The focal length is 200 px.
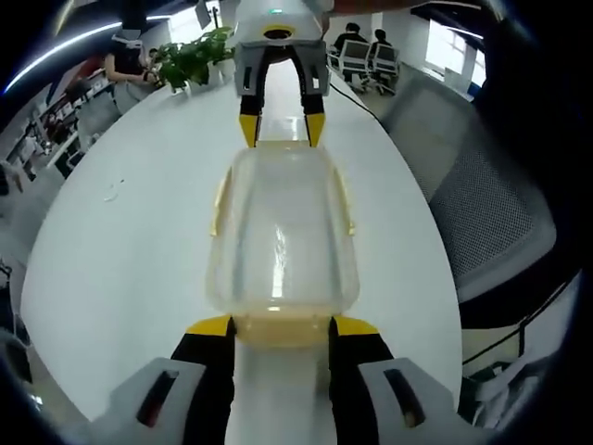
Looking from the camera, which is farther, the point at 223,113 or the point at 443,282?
the point at 223,113

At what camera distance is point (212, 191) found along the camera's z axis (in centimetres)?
27.2

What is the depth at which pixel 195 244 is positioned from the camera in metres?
0.223

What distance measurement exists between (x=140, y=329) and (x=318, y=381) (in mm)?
208

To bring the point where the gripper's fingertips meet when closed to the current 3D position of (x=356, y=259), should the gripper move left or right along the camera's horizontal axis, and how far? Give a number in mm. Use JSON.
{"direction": "right", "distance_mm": 73}

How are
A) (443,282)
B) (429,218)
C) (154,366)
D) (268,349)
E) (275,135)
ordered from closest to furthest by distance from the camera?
(154,366) < (268,349) < (443,282) < (429,218) < (275,135)

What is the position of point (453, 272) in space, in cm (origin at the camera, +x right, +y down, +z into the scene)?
(21.6, 6.3, 19.1)

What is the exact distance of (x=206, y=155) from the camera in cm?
32.7

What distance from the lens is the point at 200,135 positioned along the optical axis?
374 mm

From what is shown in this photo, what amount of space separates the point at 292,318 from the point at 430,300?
0.173m

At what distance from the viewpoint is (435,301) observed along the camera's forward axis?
0.170 metres

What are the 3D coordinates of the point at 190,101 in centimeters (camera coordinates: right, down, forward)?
(-37.3, -45.4, 54.9)

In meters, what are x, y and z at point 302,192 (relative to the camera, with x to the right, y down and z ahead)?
(0.012, -0.037, 0.222)

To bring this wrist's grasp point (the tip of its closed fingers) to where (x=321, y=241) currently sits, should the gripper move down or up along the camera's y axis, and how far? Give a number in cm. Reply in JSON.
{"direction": "up", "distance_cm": 3.3}

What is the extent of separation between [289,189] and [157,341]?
0.779ft

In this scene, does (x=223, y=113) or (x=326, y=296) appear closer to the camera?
(x=326, y=296)

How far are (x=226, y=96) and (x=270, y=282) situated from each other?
61.7 cm

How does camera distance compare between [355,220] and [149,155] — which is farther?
[149,155]

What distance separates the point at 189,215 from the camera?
0.816 feet

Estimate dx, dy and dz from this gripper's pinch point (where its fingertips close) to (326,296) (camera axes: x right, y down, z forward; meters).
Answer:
(0.035, 0.015, 0.047)

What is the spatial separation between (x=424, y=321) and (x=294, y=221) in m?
0.188

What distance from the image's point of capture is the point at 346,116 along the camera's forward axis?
405 millimetres

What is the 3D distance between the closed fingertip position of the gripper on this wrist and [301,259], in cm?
7.1

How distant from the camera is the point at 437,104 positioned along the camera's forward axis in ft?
0.818

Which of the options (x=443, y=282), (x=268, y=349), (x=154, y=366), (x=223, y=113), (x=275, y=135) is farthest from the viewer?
(x=223, y=113)

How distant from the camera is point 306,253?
7.70 inches
